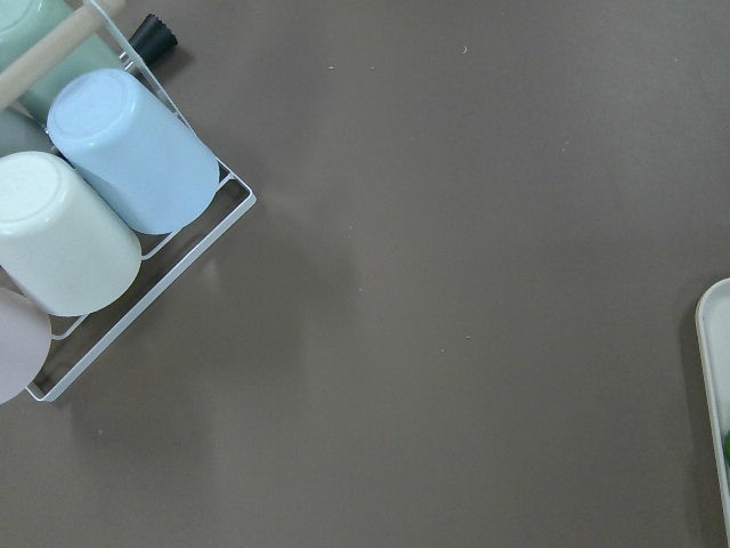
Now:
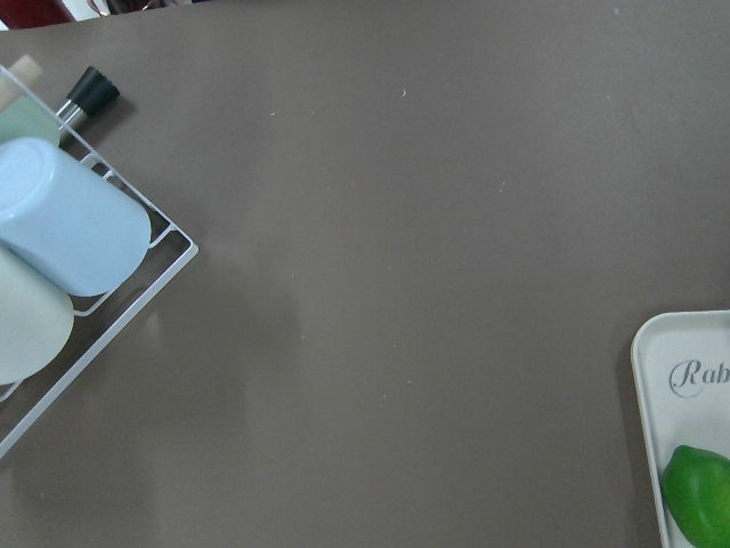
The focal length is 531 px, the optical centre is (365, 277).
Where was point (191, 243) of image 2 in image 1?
[250, 193]
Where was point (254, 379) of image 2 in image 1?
[312, 328]
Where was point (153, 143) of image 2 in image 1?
[212, 92]
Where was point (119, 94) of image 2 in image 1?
[176, 42]
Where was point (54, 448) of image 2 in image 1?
[113, 388]
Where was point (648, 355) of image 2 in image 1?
[712, 319]
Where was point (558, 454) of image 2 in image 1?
[617, 414]
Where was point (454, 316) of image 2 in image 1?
[514, 274]
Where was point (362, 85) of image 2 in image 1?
[423, 38]
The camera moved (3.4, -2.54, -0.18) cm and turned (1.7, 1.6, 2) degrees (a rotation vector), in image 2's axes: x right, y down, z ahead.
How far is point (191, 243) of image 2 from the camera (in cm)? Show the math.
In image 1: (250, 193)
Lens distortion: small
With the camera's turn undone = (250, 193) rotated by (-1.7, -1.6, -2) degrees = (232, 213)
Shift in x = 232 − 191 = 41 px
Pixels from centre = 232 − 365 = -133 px
Depth = (focal length × move right − pixels from centre × move ahead) ÷ shift = (531 × 3.4 − (-133) × (-0.18)) ÷ 41 = (1805.4 − 23.94) ÷ 41 = 1781.46 ÷ 41 = 43.5 cm
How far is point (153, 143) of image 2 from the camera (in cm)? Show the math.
In image 1: (212, 92)
Lens distortion: small
With the camera's turn undone = (212, 92) rotated by (-1.7, -1.6, -2) degrees = (191, 114)
Shift in x = 191 − 153 = 38 px
Pixels from centre = 191 − 365 = -174 px
Depth = (focal length × move right − pixels from centre × move ahead) ÷ shift = (531 × 3.4 − (-174) × (-0.18)) ÷ 38 = (1805.4 − 31.32) ÷ 38 = 1774.08 ÷ 38 = 46.7 cm
